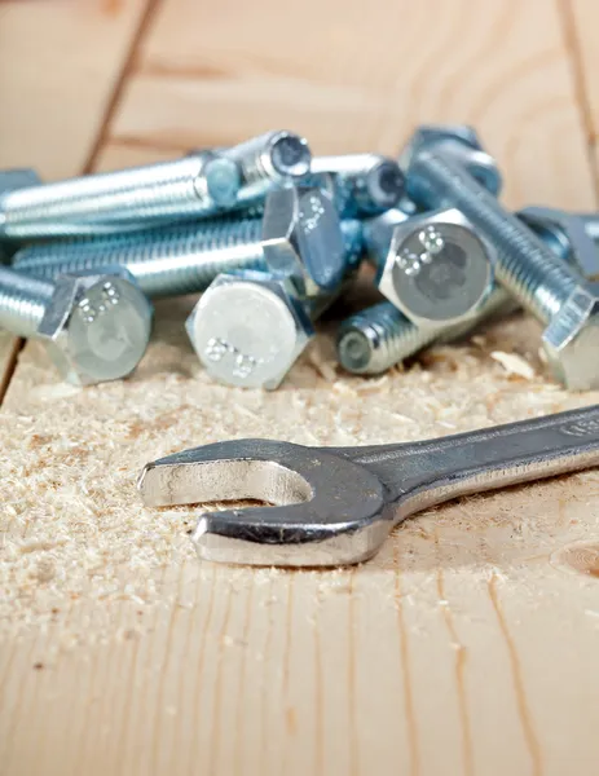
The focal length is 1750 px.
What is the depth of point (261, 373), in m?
0.271
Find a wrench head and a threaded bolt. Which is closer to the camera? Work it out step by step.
Wrench head: pixel (280, 479), depth ≈ 23.3 cm
Threaded bolt: pixel (180, 254), depth ≈ 28.7 cm
Compare the depths: 23.3 < 28.7
Closer to the camera: wrench head
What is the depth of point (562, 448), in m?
0.242
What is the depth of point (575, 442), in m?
0.243
